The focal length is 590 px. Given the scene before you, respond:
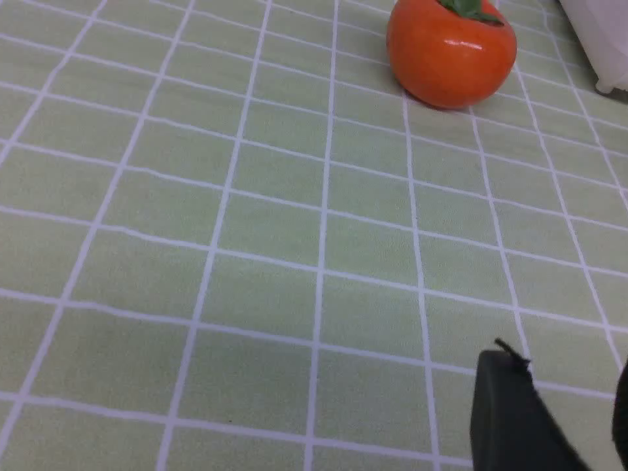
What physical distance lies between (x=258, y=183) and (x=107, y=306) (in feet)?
0.308

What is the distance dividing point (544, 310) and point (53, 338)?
0.202 m

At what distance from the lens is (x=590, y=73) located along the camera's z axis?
18.58 inches

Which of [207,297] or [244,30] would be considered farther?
[244,30]

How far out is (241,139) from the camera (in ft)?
0.972

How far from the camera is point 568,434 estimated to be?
222mm

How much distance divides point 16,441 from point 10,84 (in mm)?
176

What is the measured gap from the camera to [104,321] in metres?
0.208

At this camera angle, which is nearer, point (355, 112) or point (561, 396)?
point (561, 396)

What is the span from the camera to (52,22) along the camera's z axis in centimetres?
32.5

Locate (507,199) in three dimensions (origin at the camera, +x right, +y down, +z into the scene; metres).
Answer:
(0.106, -0.020, 0.320)

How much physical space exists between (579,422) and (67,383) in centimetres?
18.6

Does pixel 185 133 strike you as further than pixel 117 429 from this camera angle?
Yes

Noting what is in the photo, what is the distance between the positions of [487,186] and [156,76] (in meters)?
0.187

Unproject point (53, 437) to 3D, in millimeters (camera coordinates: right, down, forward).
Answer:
(-76, 60, 178)

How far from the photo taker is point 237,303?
0.227m

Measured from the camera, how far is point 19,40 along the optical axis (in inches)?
12.07

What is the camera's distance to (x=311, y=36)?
39.1 centimetres

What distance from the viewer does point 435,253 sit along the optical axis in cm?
27.4

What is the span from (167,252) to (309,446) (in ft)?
0.308

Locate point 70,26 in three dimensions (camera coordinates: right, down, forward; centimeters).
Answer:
(-13.1, -11.2, 32.7)
